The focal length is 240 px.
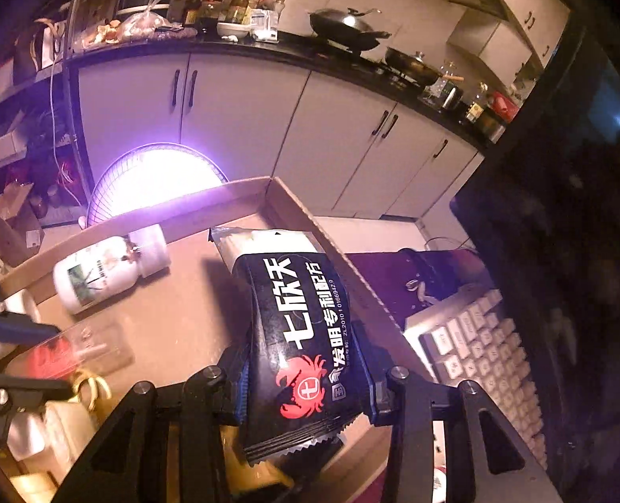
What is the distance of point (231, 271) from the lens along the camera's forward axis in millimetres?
118

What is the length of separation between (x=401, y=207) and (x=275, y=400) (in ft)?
4.971

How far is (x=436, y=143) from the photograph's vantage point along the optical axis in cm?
103.5

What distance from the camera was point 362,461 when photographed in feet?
0.335

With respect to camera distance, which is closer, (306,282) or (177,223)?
(306,282)

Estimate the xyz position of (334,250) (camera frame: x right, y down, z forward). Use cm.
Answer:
(1.7, 0.0, 16.7)

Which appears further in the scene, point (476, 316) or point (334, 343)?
point (476, 316)

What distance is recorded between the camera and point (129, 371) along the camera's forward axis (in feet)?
0.332

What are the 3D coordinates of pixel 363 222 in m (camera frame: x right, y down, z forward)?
(0.317, -0.174, 1.420)

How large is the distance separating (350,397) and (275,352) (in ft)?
0.141

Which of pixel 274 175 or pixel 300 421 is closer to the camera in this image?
pixel 300 421

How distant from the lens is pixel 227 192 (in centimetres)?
16.8

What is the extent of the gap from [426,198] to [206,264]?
5.057ft

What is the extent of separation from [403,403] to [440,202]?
1.676m

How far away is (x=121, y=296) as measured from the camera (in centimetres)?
12.3

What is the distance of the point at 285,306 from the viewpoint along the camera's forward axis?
0.098 m

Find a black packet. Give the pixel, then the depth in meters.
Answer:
[296, 334], 0.092 meters

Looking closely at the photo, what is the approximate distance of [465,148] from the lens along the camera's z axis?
3.621ft
